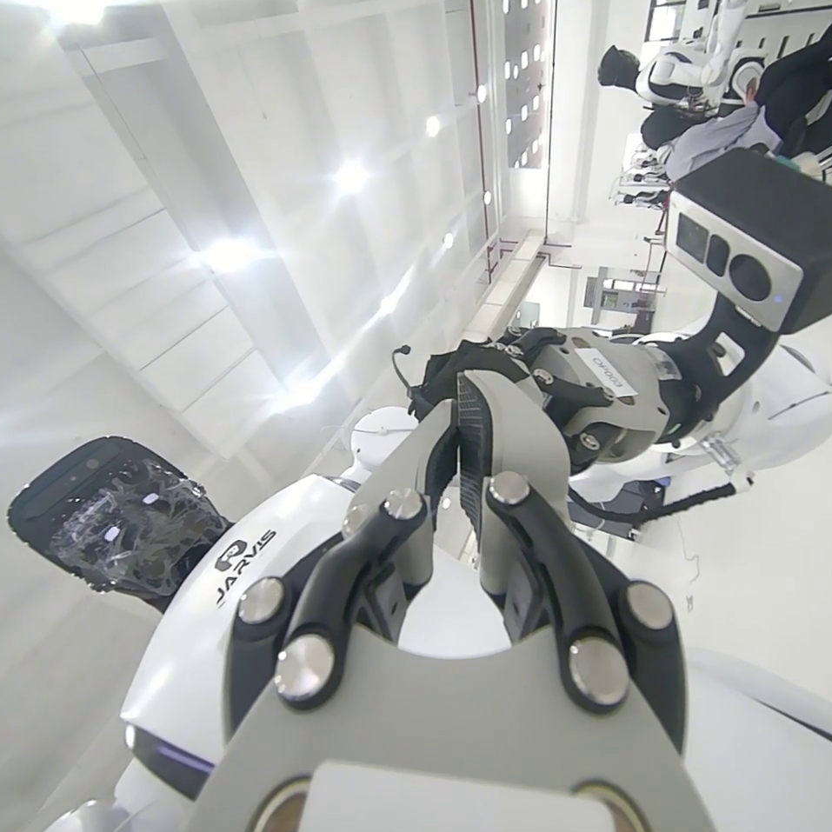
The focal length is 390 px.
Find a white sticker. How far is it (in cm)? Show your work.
Position in the image: (611, 380)
Endpoints: (582, 347), (627, 396)
Size in the image = sqrt((627 - 582)**2 + (396 - 347)**2) = 67 px
Physical size ~ 3.4 cm
Depth = focal length * physical size / size in the image = 390 * 3.4 / 67 = 19.8 cm
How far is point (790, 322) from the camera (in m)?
0.128
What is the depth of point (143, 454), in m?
0.529
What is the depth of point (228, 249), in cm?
307.5
